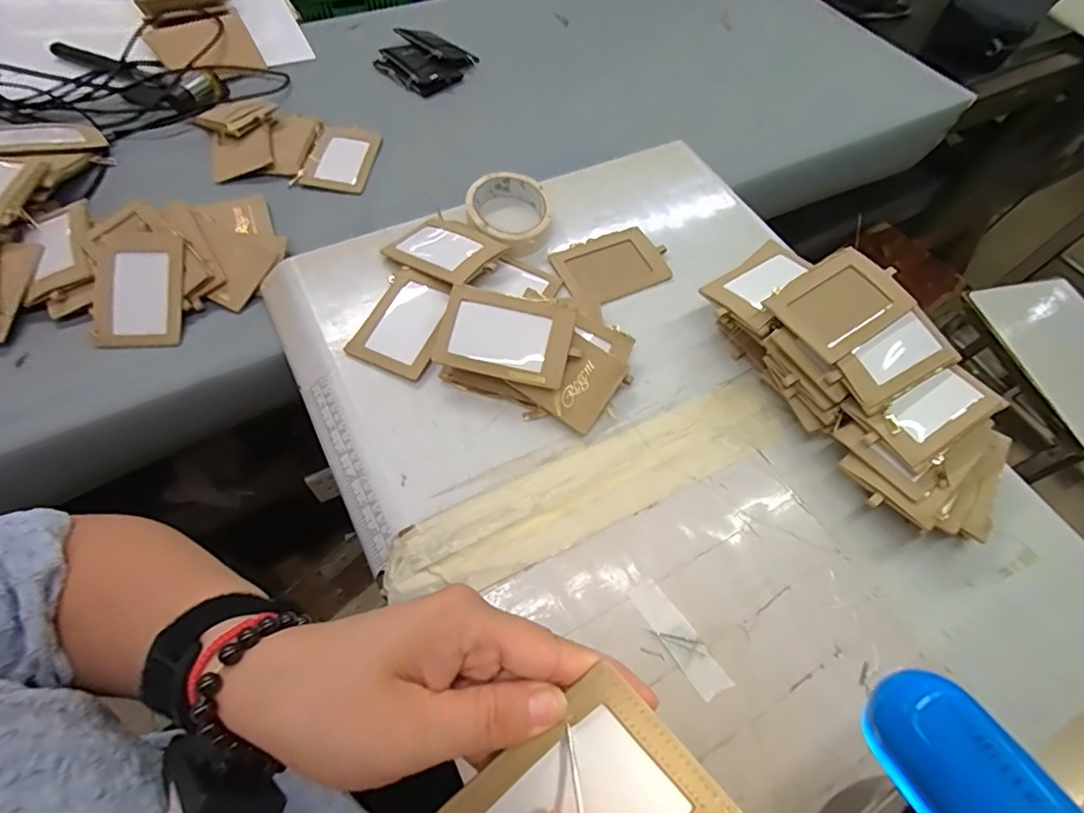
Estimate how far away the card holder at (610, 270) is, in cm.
53.7
